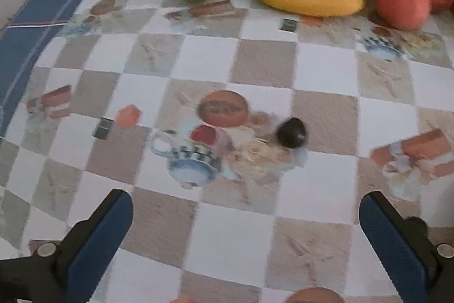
### Determine whether the dark fruit at column 292, row 134 is wider than 3 in. Write 1 for yes and 0 for no.
0

